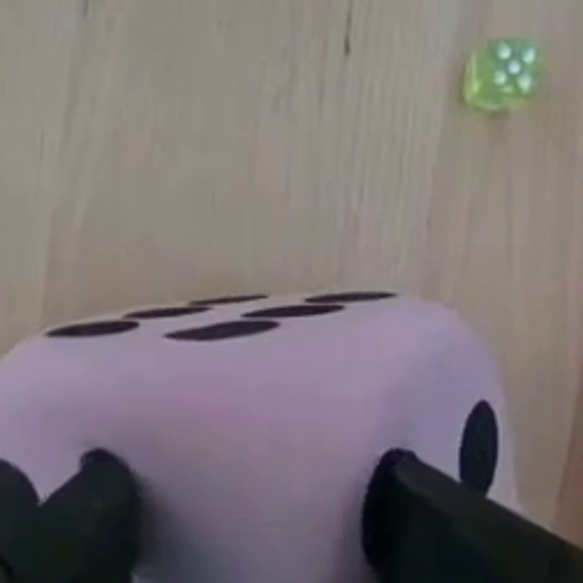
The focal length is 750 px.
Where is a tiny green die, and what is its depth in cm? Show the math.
Position in the image: (505, 65)
Opposite edges: (466, 75), (540, 75)
Apparent span = 540 - 466 = 74 px
Real span ≈ 1.8 cm
Depth = focal length * real span / apparent span = 750 * 1.8 / 74 = 18.2 cm
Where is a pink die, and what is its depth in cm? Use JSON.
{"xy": [253, 396], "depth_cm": 9.7}
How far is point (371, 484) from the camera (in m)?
0.101
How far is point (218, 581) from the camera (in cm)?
9.6
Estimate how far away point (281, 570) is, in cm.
9.4
